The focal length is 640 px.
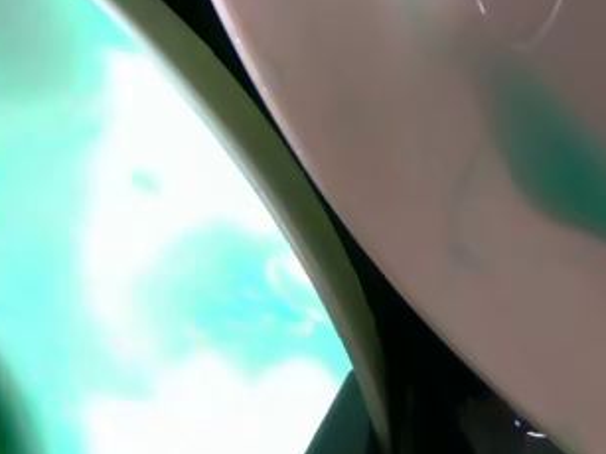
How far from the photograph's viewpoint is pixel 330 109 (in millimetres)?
84

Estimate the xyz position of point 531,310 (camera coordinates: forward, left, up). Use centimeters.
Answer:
(8.5, -3.1, -1.2)

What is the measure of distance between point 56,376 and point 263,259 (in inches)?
2.26

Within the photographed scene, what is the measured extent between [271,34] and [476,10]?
1.04 inches

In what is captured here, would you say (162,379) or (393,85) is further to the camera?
(162,379)

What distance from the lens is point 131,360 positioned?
0.123m

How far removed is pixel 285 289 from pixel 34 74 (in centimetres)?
5.2

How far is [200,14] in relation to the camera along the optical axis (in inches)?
3.66

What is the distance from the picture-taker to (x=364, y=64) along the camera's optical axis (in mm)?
82

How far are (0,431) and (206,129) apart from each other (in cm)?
9.2

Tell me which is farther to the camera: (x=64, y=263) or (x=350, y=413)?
(x=64, y=263)

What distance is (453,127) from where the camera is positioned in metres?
0.082

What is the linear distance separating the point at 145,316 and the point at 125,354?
1.1cm

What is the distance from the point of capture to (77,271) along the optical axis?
0.119 meters

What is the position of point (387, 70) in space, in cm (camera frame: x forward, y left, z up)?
(8.1, -1.1, 2.0)

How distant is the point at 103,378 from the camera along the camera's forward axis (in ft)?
0.419

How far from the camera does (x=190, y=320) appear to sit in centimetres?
11.3

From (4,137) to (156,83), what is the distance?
0.034m

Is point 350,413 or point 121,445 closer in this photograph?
point 350,413

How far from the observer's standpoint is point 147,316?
4.60 inches

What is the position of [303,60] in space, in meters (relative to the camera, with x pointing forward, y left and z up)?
(0.083, 0.000, 0.022)
